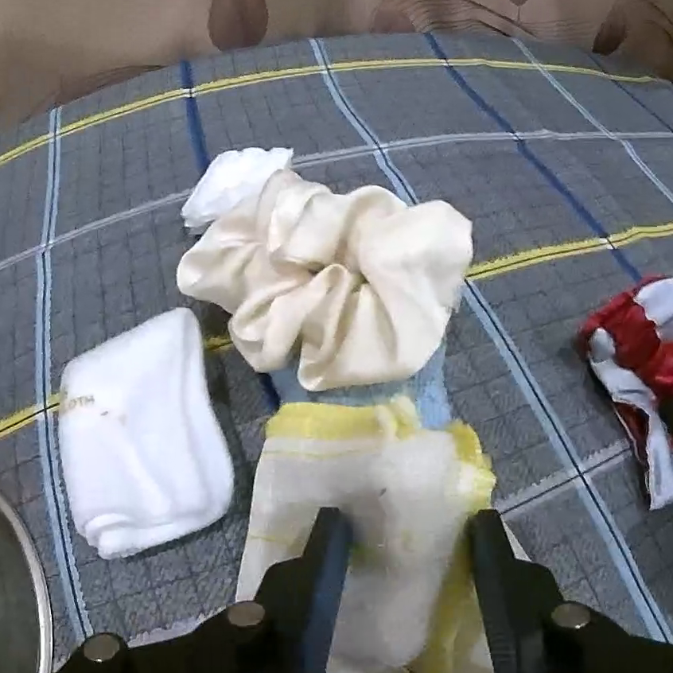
the on-screen vertical direction for getting the cream cloth at (355,278) to the white towel at (147,472) is down
Left/right direction to push the cream cloth at (355,278) to the white towel at (147,472): left.
